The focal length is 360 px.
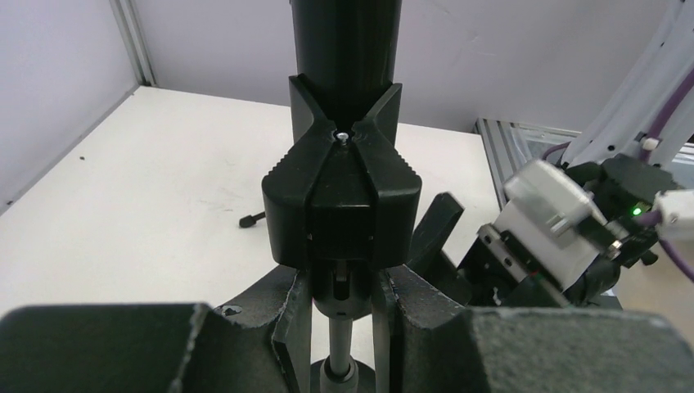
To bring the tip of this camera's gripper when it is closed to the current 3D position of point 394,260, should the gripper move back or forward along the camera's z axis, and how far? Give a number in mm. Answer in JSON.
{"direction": "back", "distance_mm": 56}

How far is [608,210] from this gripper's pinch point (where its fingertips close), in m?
0.188

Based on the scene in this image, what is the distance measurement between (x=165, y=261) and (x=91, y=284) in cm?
8.3

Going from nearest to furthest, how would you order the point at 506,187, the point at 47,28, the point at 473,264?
the point at 506,187 < the point at 473,264 < the point at 47,28

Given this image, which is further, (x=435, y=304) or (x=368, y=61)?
(x=368, y=61)

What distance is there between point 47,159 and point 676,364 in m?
0.725

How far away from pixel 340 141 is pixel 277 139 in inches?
21.90

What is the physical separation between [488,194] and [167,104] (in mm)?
619

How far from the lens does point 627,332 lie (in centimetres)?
3.2

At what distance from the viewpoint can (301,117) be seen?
4.92 inches

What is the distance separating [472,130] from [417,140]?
178 mm

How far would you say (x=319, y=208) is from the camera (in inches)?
3.35

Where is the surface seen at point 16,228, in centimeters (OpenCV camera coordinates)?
(-43.8, 3.7, 45.9)

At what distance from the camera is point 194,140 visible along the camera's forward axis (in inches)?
24.26

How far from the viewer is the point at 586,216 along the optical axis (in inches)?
7.22

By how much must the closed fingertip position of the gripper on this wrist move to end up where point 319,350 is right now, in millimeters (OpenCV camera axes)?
(-33, 147, 239)

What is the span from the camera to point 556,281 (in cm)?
21.6

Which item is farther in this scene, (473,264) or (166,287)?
(166,287)

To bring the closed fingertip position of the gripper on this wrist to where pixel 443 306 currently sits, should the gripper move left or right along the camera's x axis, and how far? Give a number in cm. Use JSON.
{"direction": "right", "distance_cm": 2.1}

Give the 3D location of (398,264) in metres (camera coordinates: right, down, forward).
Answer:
(0.012, 0.017, 0.094)

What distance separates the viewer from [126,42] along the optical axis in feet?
2.265

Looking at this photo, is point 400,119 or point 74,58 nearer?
point 74,58

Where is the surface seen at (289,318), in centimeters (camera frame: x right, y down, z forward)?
(-1.2, 2.2, 6.6)

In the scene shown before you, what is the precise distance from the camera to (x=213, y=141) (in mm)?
619

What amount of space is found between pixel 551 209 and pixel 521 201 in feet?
0.058

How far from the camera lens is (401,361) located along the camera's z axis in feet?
0.184

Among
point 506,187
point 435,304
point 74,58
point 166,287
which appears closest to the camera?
point 435,304
